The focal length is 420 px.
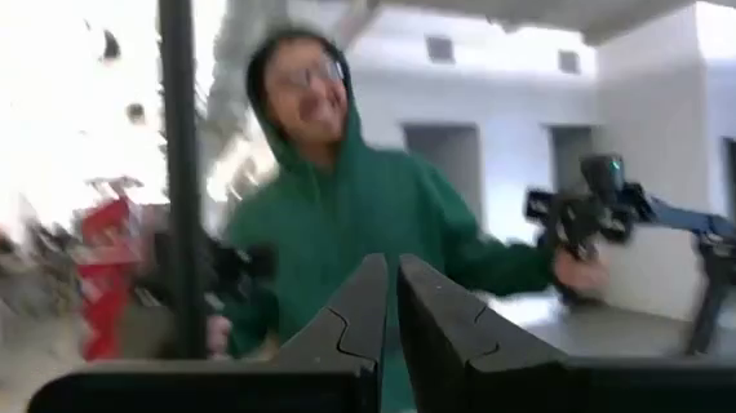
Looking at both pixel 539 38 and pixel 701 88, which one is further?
pixel 539 38

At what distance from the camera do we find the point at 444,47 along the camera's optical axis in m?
3.818

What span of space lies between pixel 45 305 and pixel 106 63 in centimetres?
224.7

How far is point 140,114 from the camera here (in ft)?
12.127

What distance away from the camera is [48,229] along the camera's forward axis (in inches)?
142.07

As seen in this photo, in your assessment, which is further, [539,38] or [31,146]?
[539,38]

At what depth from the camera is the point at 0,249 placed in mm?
3549

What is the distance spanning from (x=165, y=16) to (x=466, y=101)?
3.954 metres

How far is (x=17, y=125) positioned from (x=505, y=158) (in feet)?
14.322

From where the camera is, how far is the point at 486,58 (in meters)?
3.949

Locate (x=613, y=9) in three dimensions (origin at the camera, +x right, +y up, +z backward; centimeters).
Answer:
(213.2, 170.8, -365.1)

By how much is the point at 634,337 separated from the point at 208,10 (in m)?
4.187

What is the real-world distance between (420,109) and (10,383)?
3.882 m

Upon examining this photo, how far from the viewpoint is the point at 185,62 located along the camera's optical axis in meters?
0.244

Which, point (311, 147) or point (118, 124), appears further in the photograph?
point (118, 124)

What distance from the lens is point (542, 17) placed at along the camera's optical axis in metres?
3.760

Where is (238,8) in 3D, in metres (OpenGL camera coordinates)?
(-0.877, 1.337, -2.802)

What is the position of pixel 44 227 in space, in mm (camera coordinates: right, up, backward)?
(-2842, -188, -3603)

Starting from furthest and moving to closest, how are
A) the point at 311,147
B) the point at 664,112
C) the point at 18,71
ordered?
the point at 664,112 > the point at 18,71 > the point at 311,147

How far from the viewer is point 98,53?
139.18 inches

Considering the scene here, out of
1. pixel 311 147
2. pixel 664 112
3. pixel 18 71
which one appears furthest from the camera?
pixel 664 112

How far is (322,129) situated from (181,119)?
0.542 m

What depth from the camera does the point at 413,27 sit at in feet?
12.176
